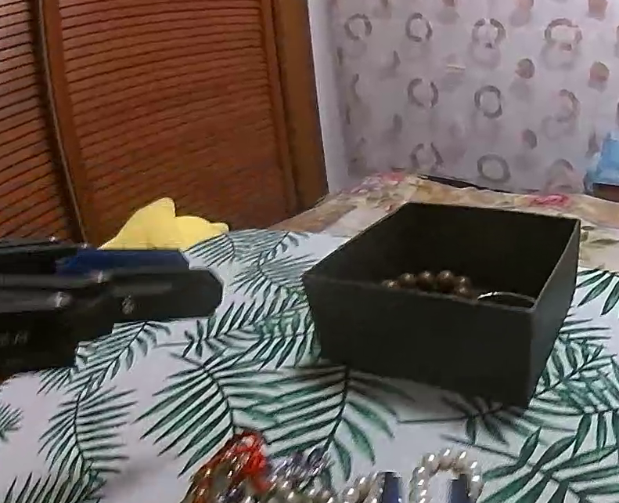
farther target (the black open box at x=428, y=325, the slatted wooden wardrobe at x=115, y=63):
The slatted wooden wardrobe.
pixel x=212, y=146 depth estimate:
128 cm.
nearer item, pixel x=170, y=490 vs pixel x=355, y=59:
Pixel x=170, y=490.
